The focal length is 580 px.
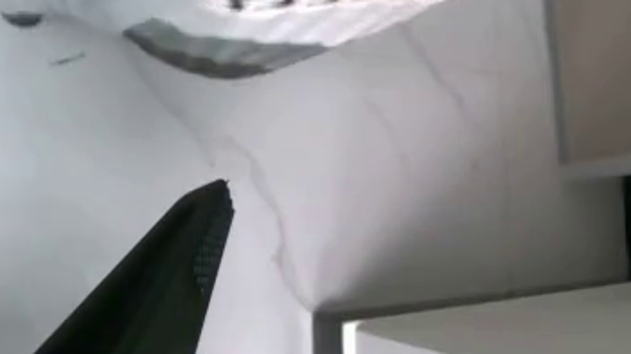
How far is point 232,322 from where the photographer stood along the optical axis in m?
0.800

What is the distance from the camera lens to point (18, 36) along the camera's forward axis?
727 mm

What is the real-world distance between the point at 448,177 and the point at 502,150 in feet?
0.464

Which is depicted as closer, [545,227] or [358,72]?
[358,72]

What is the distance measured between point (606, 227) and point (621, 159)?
0.233 m

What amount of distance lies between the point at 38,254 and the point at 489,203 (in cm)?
69.9

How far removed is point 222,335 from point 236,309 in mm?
37

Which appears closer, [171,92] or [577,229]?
[171,92]

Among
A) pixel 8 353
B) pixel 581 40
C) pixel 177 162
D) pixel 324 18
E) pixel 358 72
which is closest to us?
pixel 324 18

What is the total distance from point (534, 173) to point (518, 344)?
1.801 feet

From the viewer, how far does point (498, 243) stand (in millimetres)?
1021

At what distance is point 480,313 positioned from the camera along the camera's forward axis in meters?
0.801

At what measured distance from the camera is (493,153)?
1.032m

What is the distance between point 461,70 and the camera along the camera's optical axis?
1016mm

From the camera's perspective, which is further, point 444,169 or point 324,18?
point 444,169

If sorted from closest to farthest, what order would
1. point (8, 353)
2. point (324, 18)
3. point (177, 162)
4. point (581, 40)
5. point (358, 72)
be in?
point (324, 18) < point (8, 353) < point (177, 162) < point (358, 72) < point (581, 40)

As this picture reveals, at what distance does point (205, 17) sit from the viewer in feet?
1.301

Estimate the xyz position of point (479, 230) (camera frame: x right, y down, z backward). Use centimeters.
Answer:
(29.0, 9.4, -100.4)

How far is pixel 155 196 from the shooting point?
30.43 inches

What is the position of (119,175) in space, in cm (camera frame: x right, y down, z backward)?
(-23.5, -0.1, -75.8)

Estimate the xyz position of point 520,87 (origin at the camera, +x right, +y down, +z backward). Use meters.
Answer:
(0.390, -0.173, -1.078)

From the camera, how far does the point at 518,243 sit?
1042 millimetres

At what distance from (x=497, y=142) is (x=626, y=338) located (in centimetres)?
51.2
